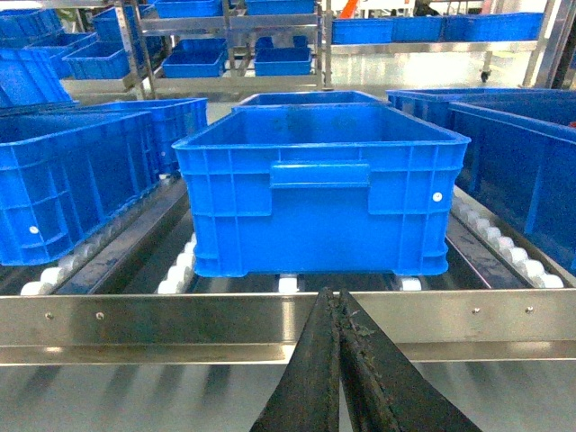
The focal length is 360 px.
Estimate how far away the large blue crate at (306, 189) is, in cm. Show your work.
Physical span: about 28.7 cm
Endpoints: (189, 191), (452, 188)
Span in pixels = sqrt((452 - 189)^2 + (191 - 188)^2) = 263 px
Depth = focal length * physical span / span in pixels = 360 * 28.7 / 263 = 39.3 cm
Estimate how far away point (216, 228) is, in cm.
41.0
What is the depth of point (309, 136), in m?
0.78
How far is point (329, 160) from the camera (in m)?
0.38
